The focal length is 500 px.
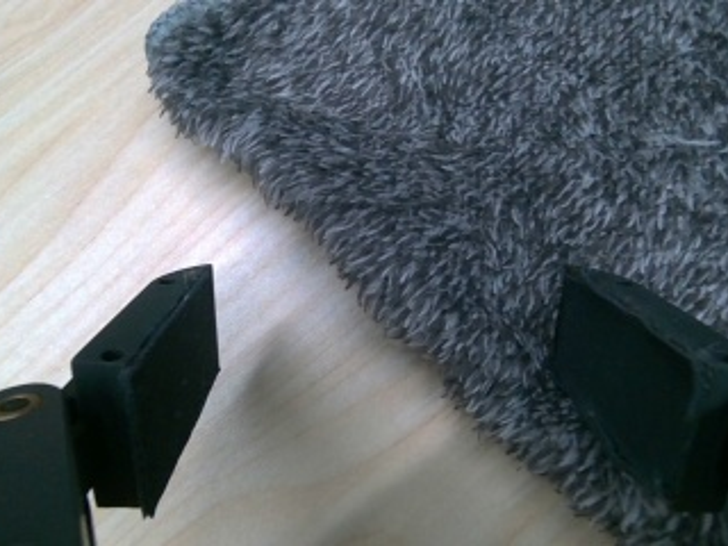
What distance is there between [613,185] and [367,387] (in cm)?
6.7

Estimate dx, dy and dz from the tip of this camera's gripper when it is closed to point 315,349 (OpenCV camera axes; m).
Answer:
(-0.016, 0.010, 0.000)

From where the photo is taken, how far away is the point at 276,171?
102mm

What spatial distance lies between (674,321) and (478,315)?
0.032 m

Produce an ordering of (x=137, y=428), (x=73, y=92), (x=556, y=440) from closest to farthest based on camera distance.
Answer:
1. (x=137, y=428)
2. (x=556, y=440)
3. (x=73, y=92)

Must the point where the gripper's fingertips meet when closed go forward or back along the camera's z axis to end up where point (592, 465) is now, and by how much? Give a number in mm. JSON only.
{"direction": "back", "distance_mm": 29}

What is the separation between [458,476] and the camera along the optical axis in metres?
0.103

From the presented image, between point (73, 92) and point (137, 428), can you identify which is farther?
point (73, 92)

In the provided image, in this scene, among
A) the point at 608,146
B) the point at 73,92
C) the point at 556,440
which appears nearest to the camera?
the point at 556,440

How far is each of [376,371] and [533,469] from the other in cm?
3.7

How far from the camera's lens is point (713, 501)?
0.215 feet

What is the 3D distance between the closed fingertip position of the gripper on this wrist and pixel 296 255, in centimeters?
2.6

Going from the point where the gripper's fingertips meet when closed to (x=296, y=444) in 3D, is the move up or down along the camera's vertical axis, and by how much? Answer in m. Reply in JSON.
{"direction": "down", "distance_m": 0.030}

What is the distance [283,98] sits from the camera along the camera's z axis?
0.117 metres

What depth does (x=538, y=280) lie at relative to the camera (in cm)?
9.9

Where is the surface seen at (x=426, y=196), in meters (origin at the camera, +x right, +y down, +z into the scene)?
(0.013, -0.016, 0.104)

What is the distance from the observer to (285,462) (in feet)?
0.352

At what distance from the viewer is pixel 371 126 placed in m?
0.115

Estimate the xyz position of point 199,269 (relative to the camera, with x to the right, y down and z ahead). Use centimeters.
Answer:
(-3.1, -0.1, 9.0)

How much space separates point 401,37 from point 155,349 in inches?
3.72

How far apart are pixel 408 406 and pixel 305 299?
34mm

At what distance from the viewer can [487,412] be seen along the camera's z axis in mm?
91

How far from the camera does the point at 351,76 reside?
0.120 metres

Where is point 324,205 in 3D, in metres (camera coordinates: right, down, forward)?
(-0.008, -0.014, 0.101)

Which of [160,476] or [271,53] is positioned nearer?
[160,476]

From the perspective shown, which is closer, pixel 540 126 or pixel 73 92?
pixel 540 126

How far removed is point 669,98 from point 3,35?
19.3cm
